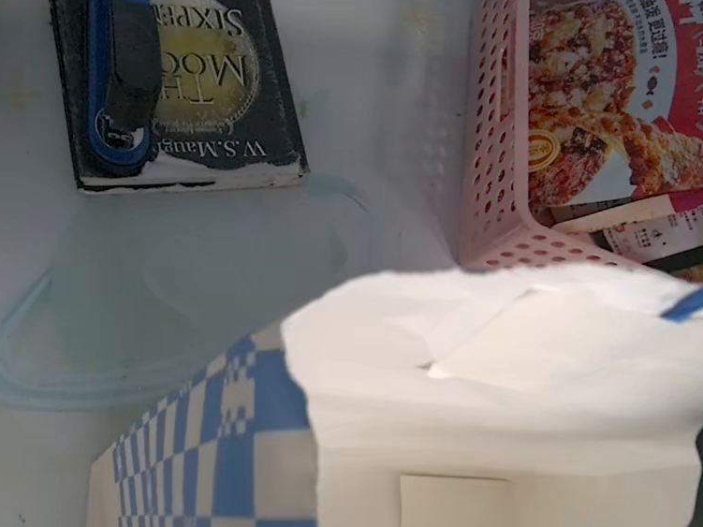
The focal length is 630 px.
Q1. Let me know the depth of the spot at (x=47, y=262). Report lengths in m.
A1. It's 0.342 metres away.

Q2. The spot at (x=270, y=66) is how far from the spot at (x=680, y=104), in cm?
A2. About 27.1 centimetres, straight-line.

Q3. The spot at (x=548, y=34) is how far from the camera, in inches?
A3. Approximately 20.0 inches.

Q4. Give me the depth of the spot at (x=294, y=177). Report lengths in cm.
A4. The camera is 42.7 centimetres from the spot at (x=294, y=177).

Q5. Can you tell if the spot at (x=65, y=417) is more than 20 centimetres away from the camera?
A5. Yes

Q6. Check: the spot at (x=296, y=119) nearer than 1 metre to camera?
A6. Yes

